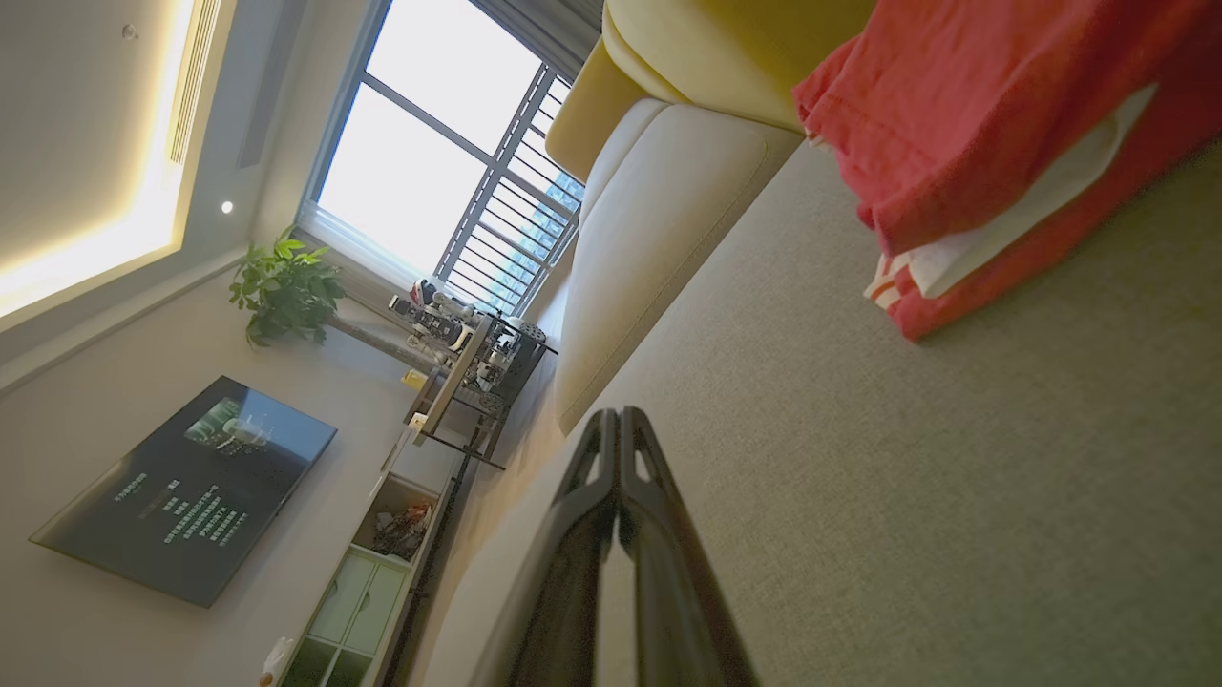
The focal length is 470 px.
Which of the television and the leafy potted plant is at the front, depth-wise?
The television
What's the end-to-end length of the television, in centimetres?
Approximately 116 cm
width of the television, in centimetres?
Approximately 76 cm
Q: distance between the leafy potted plant and the television, in centimetres?
Approximately 147 cm
